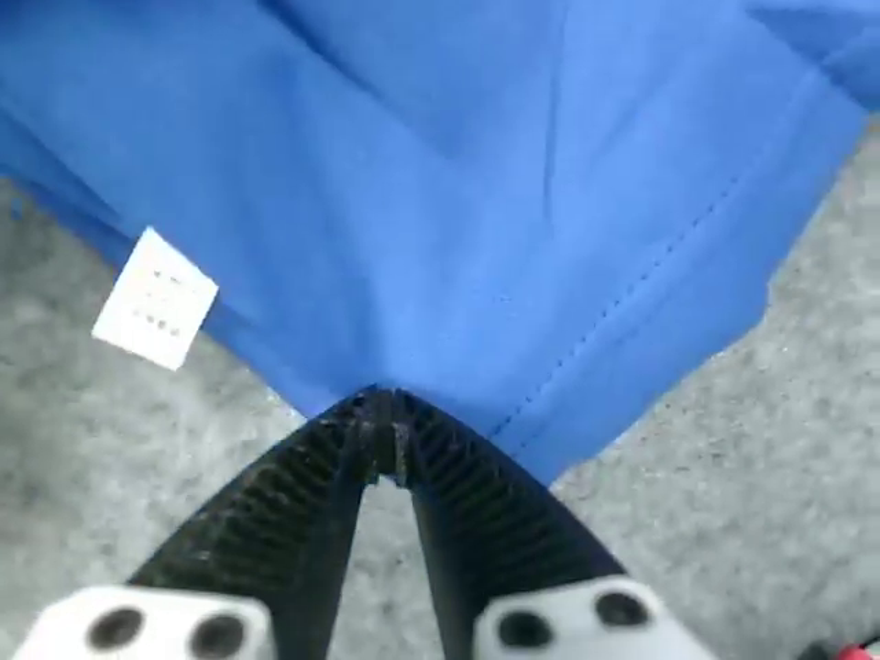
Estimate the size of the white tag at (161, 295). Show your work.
True span ≈ 2.4 cm
Edges: (133, 352), (182, 255)
Apparent span = √((182 − 133)² + (352 − 255)²) = 109 px
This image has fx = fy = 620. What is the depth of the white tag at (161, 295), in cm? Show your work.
Depth = focal length × true span ÷ apparent span = 620 × 2.4 ÷ 109 = 13.7 cm
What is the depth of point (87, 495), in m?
0.148
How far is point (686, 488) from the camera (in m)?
0.155
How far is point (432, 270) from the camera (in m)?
0.135
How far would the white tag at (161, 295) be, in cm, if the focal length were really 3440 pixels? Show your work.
Depth = focal length × true span ÷ apparent span = 3440 × 2.4 ÷ 109 = 75.7 cm
